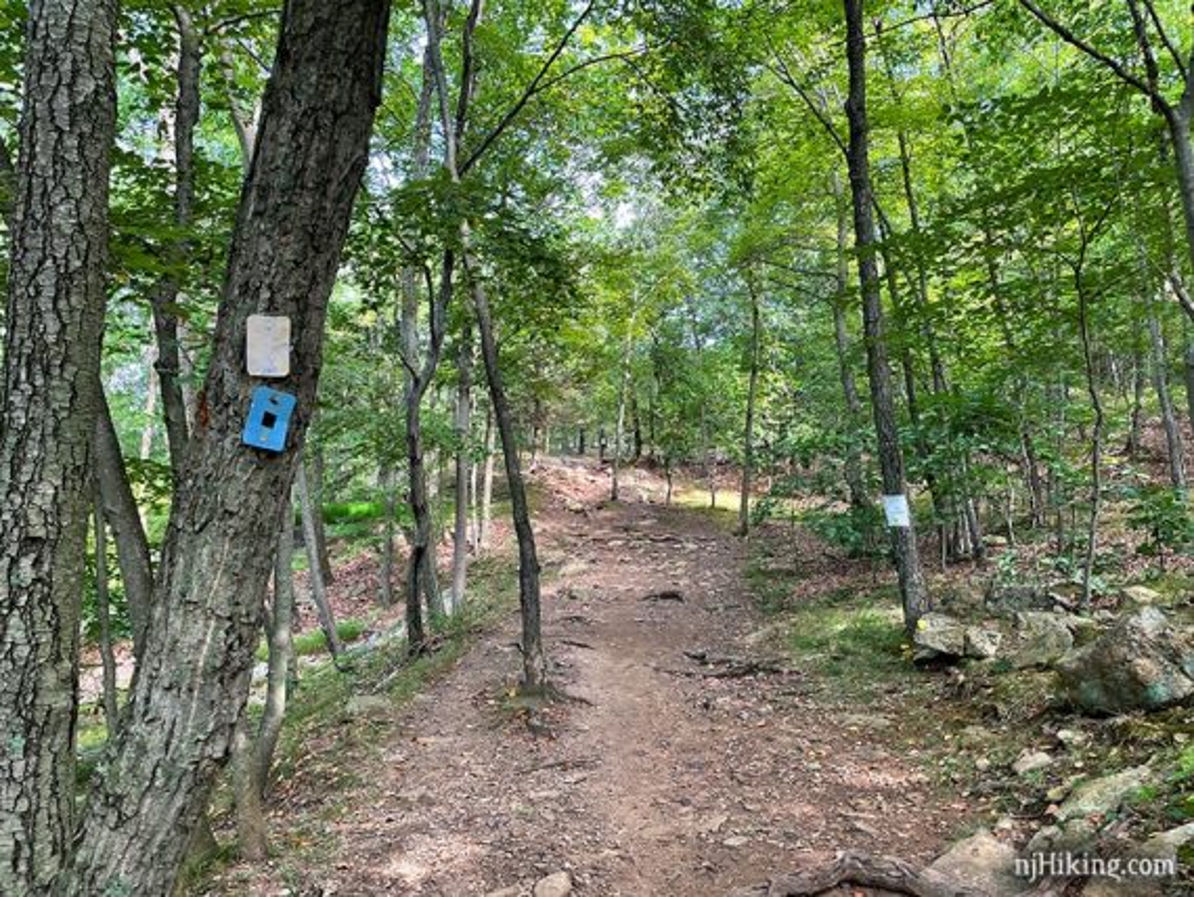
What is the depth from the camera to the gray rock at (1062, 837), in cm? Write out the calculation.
Edges: (1032, 836), (1096, 834)
Physical size across the line of sight ≈ 28.5 cm
Apparent size = √((1096 − 1032)² + (836 − 834)²) = 64 px
Focal length ≈ 710 px
Depth = focal length × physical size ÷ apparent size = 710 × 28.5 ÷ 64 = 316.2 cm
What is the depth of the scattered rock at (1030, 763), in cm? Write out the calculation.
Edges: (1011, 769), (1051, 756)
Physical size across the line of sight ≈ 25.5 cm
Apparent size = √((1051 − 1011)² + (769 − 756)²) = 42 px
Depth = focal length × physical size ÷ apparent size = 710 × 25.5 ÷ 42 = 431.1 cm
